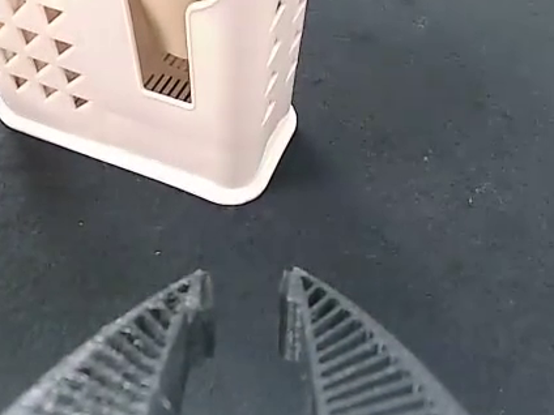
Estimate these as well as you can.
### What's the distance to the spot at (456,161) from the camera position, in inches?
11.5 in

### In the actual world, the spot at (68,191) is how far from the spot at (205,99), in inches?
3.2 in

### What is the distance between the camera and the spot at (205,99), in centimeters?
22.9 cm

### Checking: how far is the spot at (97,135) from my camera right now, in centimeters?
27.3 cm

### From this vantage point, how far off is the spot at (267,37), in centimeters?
20.9 cm

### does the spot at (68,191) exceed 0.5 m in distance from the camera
no

